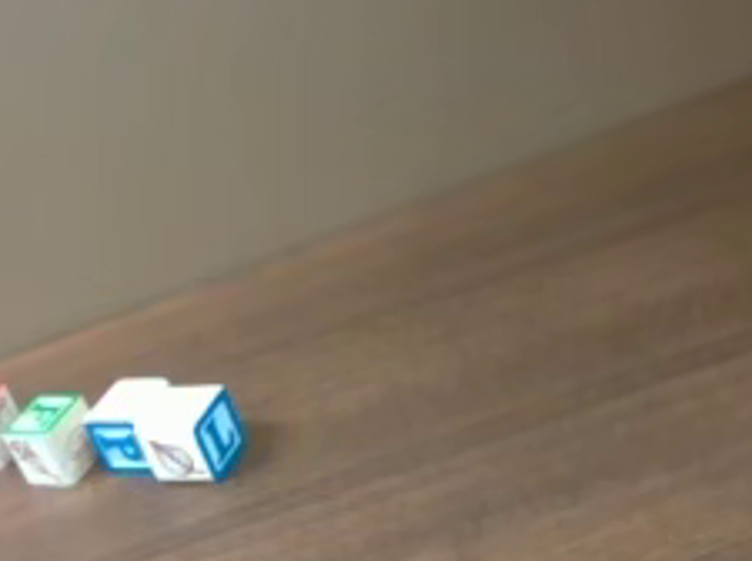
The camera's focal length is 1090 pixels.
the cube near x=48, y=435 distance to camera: 48.1 cm
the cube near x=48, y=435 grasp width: 3.8 cm
